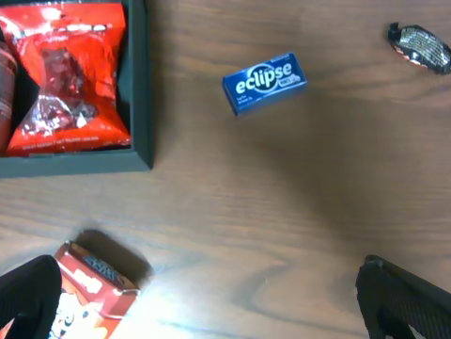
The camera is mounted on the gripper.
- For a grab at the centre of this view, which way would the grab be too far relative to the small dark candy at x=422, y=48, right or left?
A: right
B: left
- B
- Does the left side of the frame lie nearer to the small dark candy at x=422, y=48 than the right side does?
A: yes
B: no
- B
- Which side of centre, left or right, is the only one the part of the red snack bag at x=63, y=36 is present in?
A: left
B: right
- A
